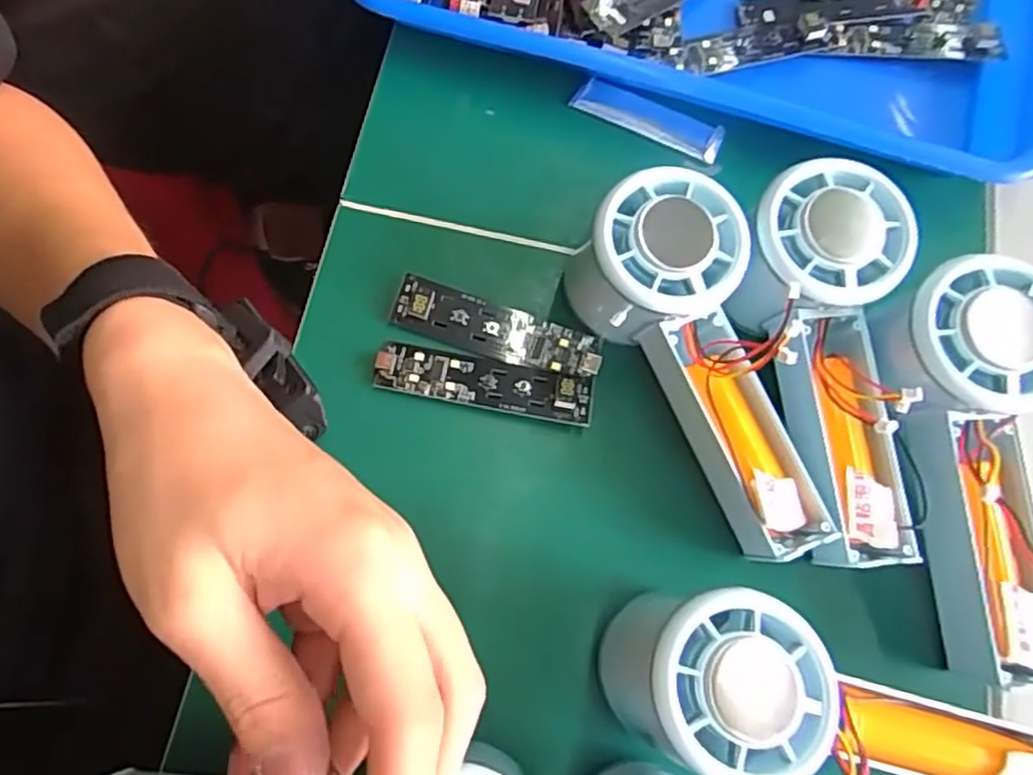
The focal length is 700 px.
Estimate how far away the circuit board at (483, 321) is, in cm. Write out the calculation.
Edges: (394, 300), (599, 368)
True size ≈ 9.4 cm
Apparent size = √((599 - 394)² + (368 - 300)²) = 216 px
Distance = focal length · true size / apparent size = 700 · 9.4 / 216 = 30.5 cm
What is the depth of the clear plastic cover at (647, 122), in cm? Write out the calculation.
Edges: (575, 91), (719, 149)
True size ≈ 7.6 cm
Apparent size = √((719 - 575)² + (149 - 91)²) = 155 px
Distance = focal length · true size / apparent size = 700 · 7.6 / 155 = 34.3 cm
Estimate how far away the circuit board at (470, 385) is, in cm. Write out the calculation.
Edges: (374, 363), (591, 405)
True size ≈ 9.5 cm
Apparent size = √((591 - 374)² + (405 - 363)²) = 221 px
Distance = focal length · true size / apparent size = 700 · 9.5 / 221 = 30.1 cm
